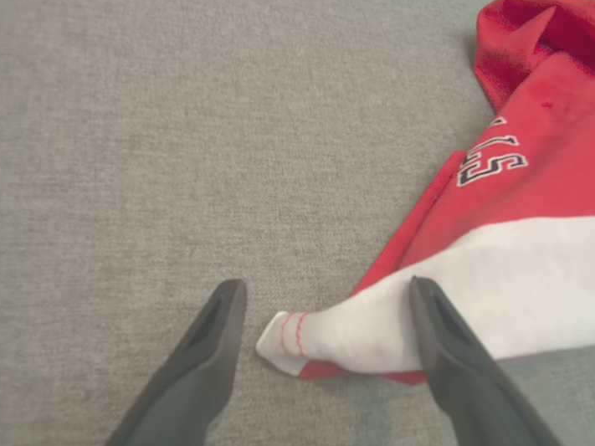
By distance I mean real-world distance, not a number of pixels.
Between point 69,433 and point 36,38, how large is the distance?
135 mm

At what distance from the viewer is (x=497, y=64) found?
0.680 ft

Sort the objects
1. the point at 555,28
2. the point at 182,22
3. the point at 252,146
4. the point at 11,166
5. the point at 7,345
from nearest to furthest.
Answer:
1. the point at 7,345
2. the point at 11,166
3. the point at 252,146
4. the point at 182,22
5. the point at 555,28

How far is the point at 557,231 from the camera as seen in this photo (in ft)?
0.355

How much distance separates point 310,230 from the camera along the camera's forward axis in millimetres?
145

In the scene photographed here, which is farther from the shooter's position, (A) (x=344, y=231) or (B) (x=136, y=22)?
(B) (x=136, y=22)

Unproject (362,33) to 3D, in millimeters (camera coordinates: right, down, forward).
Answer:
(33, -95, 211)

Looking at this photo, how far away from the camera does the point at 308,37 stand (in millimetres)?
197

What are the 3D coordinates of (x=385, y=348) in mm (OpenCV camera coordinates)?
(22, 32, 99)

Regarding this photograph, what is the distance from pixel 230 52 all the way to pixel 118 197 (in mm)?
81

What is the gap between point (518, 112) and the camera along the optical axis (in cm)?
16.7

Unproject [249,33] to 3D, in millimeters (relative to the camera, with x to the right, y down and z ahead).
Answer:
(-20, -82, 187)

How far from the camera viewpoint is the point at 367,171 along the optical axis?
0.541ft

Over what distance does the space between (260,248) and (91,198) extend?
5.3 centimetres

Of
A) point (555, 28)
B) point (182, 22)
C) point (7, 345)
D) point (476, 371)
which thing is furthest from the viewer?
point (555, 28)

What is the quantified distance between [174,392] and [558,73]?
215 millimetres

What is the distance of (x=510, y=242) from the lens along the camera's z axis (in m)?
0.106

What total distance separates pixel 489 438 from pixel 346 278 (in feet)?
0.269

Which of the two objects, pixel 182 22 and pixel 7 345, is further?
pixel 182 22

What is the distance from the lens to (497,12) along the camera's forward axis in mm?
217

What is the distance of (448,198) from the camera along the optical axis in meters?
0.144

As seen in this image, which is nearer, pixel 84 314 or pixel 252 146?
pixel 84 314

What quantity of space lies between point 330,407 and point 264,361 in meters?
0.025
